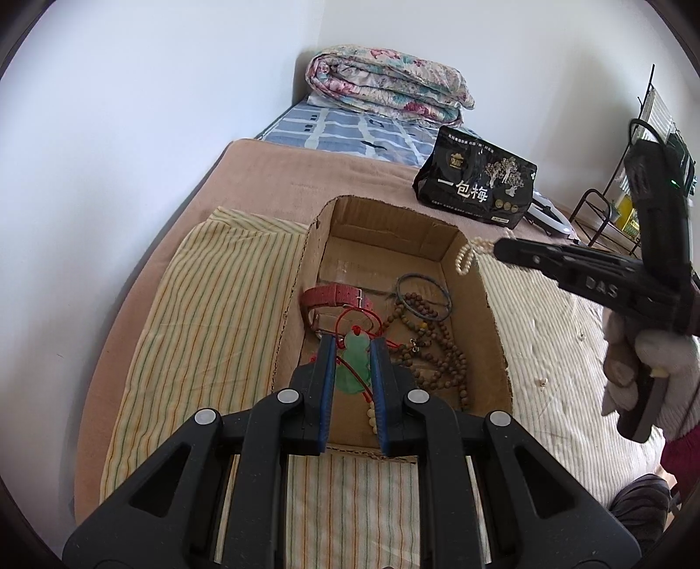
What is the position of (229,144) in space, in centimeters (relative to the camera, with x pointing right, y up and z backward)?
(-25.9, 28.2, -48.5)

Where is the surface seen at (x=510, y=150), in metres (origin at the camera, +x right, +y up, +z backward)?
(1.143, 0.898, -1.531)

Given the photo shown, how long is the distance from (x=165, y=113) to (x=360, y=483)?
0.454 meters

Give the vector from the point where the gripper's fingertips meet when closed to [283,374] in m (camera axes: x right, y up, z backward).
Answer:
(-0.045, -0.031, -0.040)

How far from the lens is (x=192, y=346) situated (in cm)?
20.9

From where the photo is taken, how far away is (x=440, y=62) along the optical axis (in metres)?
1.153

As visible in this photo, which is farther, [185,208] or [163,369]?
[185,208]

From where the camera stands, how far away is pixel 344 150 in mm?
613

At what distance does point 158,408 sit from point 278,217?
0.924ft

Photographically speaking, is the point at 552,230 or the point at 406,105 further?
the point at 406,105

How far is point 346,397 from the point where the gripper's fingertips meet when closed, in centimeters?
10.1

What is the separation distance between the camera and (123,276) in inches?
9.35

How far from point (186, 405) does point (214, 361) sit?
4.9 centimetres

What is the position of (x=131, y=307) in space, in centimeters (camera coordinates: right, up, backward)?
(-23.3, -3.3, -21.5)

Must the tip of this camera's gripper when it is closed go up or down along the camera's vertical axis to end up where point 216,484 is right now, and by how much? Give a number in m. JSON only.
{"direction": "down", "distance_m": 0.021}

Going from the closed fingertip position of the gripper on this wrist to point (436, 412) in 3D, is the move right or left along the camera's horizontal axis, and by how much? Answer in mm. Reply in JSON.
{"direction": "right", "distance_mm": 26}

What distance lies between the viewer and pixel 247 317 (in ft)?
0.794

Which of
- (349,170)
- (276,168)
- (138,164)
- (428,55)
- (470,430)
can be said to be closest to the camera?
(470,430)

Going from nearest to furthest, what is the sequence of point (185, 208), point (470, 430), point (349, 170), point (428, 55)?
point (470, 430) → point (185, 208) → point (349, 170) → point (428, 55)

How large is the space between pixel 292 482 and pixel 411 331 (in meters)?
0.182

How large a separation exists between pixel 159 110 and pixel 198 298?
0.811 feet

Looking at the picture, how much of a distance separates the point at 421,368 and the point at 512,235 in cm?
39.9

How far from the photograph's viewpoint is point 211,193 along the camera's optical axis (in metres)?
0.371

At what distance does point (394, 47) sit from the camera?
3.644ft

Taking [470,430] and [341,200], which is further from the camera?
[341,200]

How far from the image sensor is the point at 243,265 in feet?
0.930

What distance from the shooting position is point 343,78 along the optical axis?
2.932 feet
